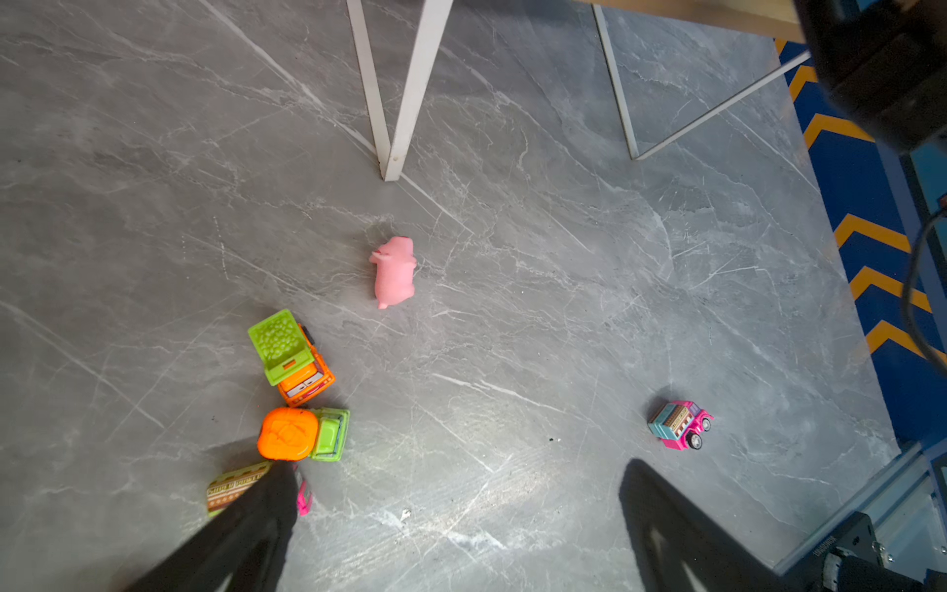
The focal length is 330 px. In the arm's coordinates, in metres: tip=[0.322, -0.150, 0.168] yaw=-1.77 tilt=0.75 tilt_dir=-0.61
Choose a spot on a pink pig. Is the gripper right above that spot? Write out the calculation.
Pink pig: pixel (396, 262)
Where the gripper would land: (380, 411)
Gap right in the picture ≈ 0.001 m
Gap up in the picture ≈ 0.094 m
Picture right, in the arm's axes = (cos(yaw), sin(yaw)) = (cos(-1.77), sin(-1.77)) = (-0.198, -0.980)
Picture up, in the arm's axes = (-sin(yaw), cos(yaw)) = (0.980, -0.198)
Move = gap right · picture right + gap up · picture up = 0.001 · (-0.198, -0.980) + 0.094 · (0.980, -0.198) = (0.092, -0.020) m
Goal = tip + move = (0.322, -0.150) + (0.092, -0.020) = (0.414, -0.170) m
Distance to move = √(0.092² + (-0.020)²) = 0.094 m
Lined up (within 0.02 m)? 0.094 ≥ 0.02, so no
